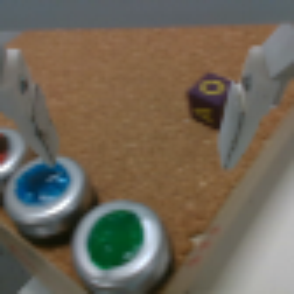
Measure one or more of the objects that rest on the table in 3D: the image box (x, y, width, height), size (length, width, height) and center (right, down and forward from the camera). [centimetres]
- purple letter cube: [189, 74, 42, 56]; [3.5, 3.5, 3.6]; [6.6, -4.1, 35.4] cm

